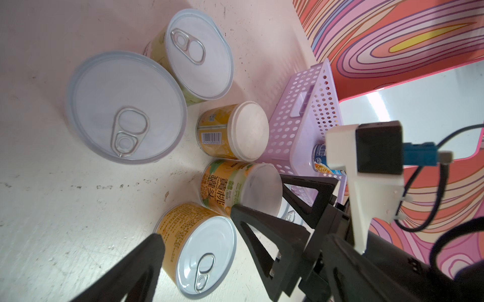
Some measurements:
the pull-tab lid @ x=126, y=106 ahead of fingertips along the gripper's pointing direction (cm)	5.6
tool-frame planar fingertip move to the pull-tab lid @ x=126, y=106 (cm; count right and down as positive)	[-8.1, -5.9]
